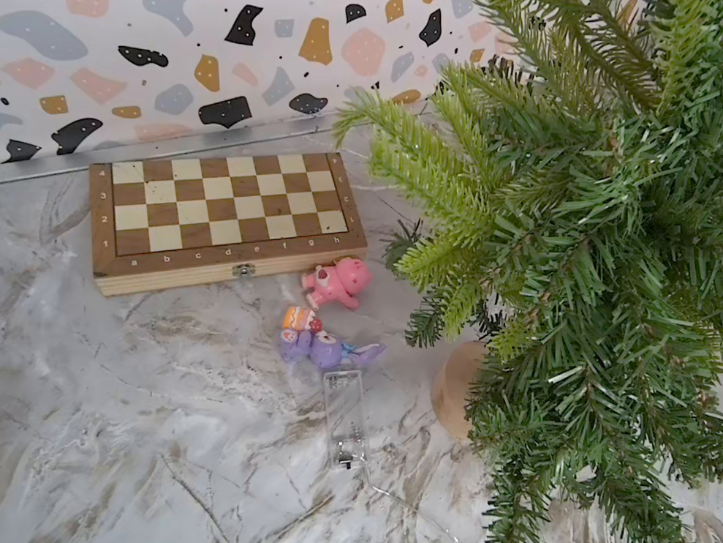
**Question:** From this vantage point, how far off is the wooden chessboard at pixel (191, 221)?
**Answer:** Approx. 45.3 centimetres.

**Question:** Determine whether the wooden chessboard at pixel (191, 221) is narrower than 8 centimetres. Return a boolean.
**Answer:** False

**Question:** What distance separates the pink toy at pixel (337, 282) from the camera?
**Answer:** Approx. 47.2 centimetres.

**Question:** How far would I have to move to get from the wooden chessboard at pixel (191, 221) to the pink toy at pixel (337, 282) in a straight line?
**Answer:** Approx. 14.2 centimetres.

